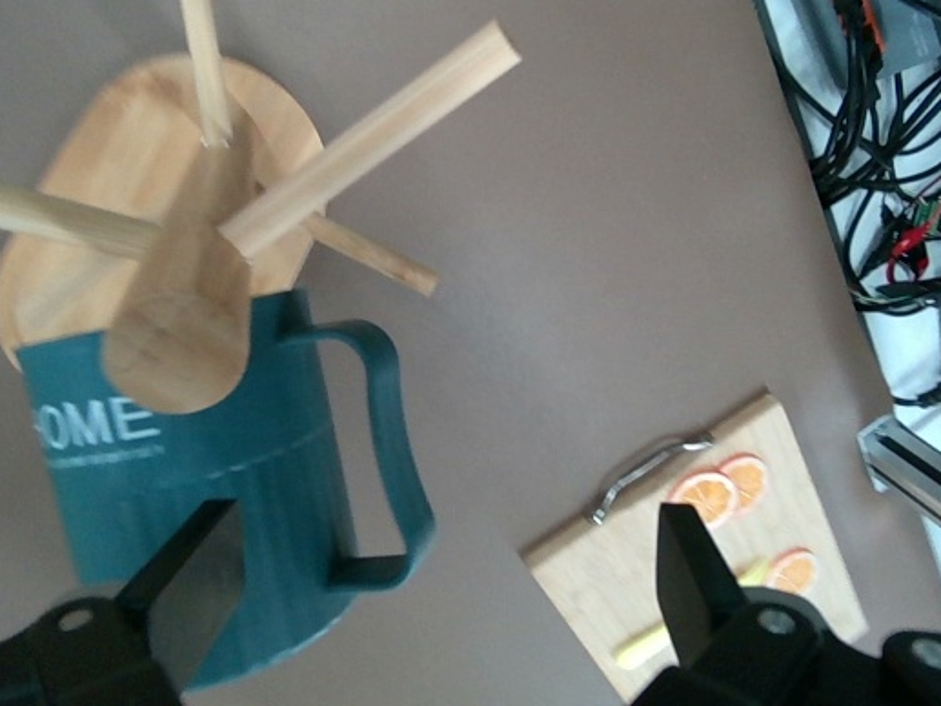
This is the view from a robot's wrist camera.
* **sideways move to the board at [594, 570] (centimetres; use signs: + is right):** 9.0
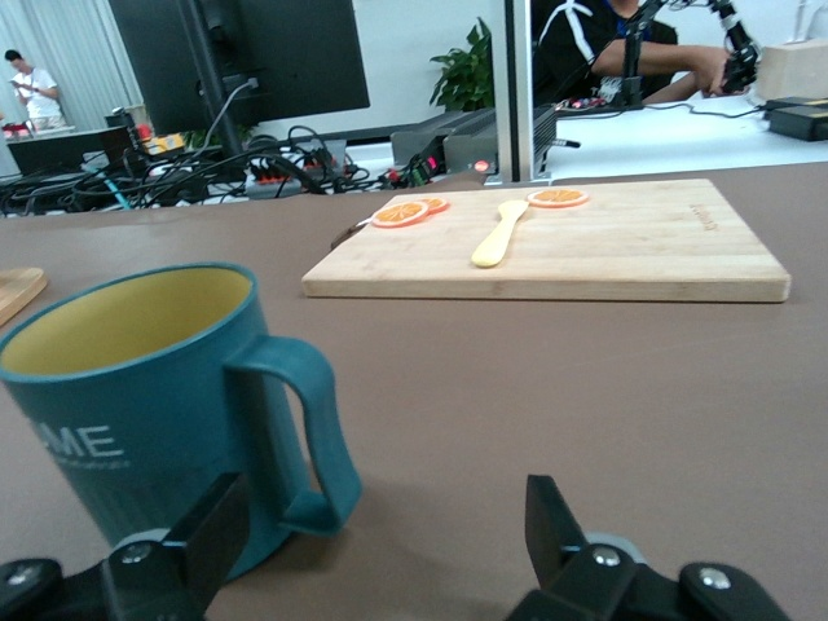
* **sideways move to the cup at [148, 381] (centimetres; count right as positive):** -6.4
